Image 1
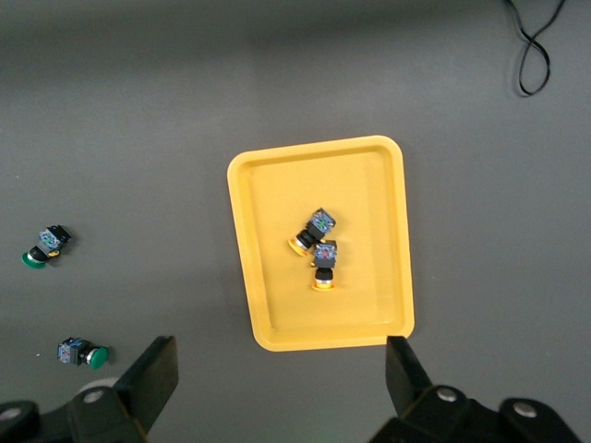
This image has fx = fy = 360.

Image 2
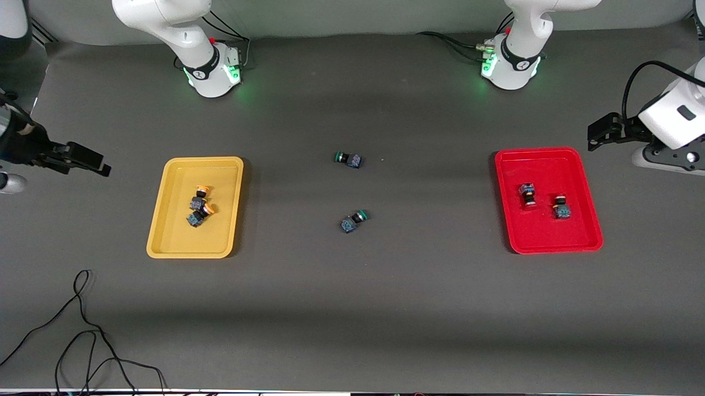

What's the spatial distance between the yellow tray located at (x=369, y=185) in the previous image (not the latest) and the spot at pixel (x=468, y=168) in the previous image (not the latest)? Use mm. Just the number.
151
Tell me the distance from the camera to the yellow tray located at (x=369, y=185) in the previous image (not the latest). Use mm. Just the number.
562
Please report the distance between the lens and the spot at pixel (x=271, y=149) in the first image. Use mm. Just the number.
538
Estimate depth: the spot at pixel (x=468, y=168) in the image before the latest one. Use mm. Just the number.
543
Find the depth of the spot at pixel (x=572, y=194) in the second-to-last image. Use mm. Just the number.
535
